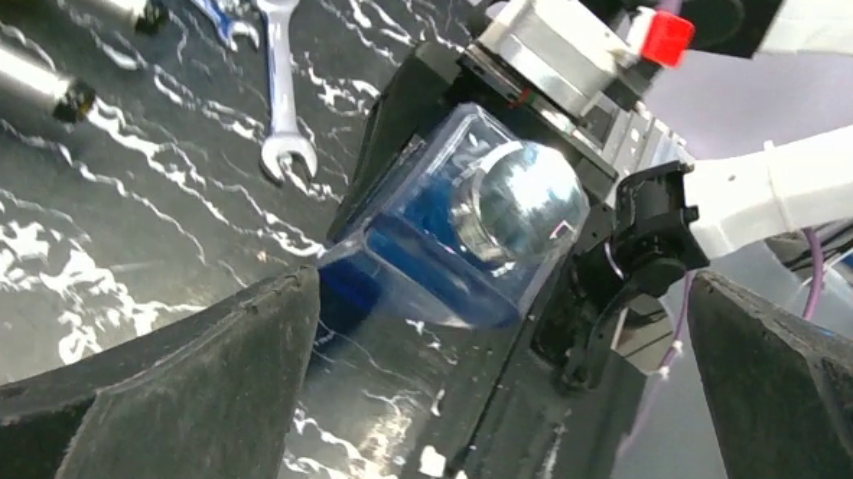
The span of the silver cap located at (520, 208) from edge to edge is four centimetres.
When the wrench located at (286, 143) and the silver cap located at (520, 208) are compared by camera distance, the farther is the wrench.
